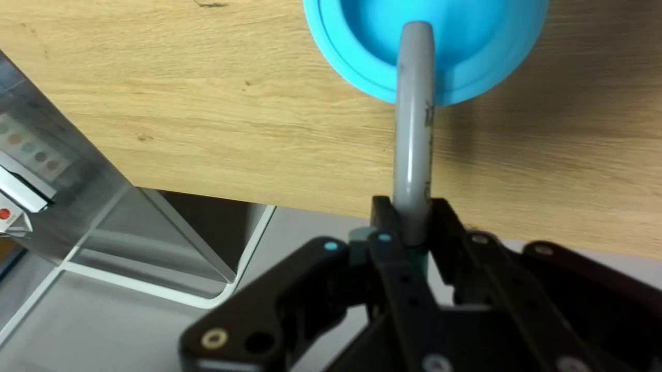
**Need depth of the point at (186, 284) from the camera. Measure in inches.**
33.2 inches.

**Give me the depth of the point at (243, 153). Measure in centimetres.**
40.5 centimetres.

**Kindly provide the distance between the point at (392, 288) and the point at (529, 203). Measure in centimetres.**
27.1 centimetres.

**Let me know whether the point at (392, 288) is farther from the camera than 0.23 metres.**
No.

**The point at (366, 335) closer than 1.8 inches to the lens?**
No.

